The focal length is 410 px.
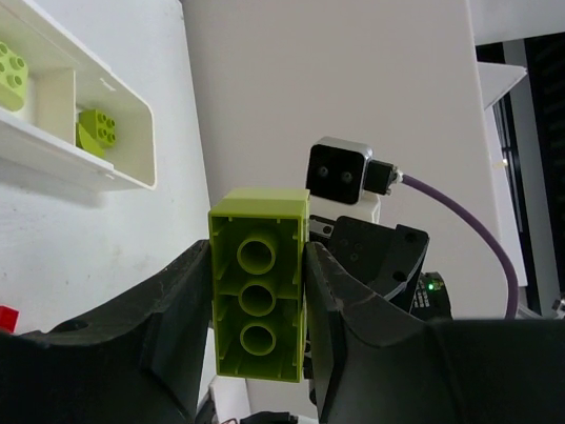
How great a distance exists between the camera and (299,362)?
14.9 centimetres

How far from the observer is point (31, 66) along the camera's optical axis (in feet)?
1.094

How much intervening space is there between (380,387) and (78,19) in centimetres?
50.0

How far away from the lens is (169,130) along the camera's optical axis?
0.648 m

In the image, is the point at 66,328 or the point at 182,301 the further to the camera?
the point at 182,301

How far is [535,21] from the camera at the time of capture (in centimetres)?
122.5

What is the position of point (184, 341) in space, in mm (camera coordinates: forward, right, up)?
(99, -24, -31)

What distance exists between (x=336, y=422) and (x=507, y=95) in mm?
3975

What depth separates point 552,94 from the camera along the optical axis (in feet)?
10.553

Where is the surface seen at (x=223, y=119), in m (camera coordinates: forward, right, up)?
(0.825, -0.119, 0.187)

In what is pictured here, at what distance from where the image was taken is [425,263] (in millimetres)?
791

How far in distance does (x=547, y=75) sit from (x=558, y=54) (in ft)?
0.581

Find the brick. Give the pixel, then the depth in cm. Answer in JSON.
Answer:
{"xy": [260, 298], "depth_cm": 14.9}

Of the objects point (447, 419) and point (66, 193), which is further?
point (66, 193)

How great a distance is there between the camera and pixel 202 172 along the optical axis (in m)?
0.775

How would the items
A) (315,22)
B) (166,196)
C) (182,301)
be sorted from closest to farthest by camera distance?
(182,301), (166,196), (315,22)

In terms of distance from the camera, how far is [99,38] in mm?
472

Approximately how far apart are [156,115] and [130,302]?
557 mm
